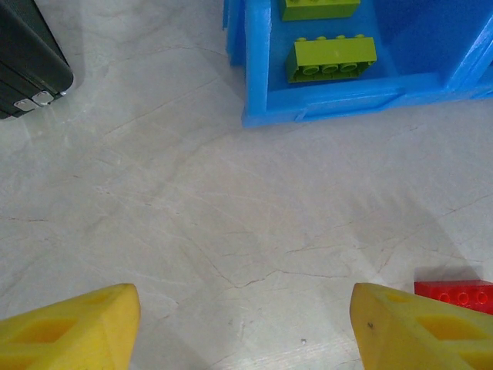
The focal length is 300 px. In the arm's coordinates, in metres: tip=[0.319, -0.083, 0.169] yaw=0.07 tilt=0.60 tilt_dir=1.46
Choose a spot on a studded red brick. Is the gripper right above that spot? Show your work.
Studded red brick: at (454, 294)
Going straight down, the gripper lands at: (220, 256)
Offset right in the picture ≈ 0.184 m
Offset up in the picture ≈ -0.033 m
Picture right, in the arm's axes = (cos(yaw), sin(yaw)) = (cos(0.07), sin(0.07)) = (0.998, 0.070)
Picture up, in the arm's axes = (-sin(yaw), cos(yaw)) = (-0.070, 0.998)
Move = offset right · picture right + offset up · picture up = 0.184 · (0.998, 0.070) + (-0.033) · (-0.070, 0.998) = (0.186, -0.020) m
Goal = tip + move = (0.319, -0.083) + (0.186, -0.020) = (0.505, -0.103) m
Length of the move = √(0.186² + (-0.020)²) = 0.187 m
Lined up (within 0.02 m)? 0.187 ≥ 0.02, so no
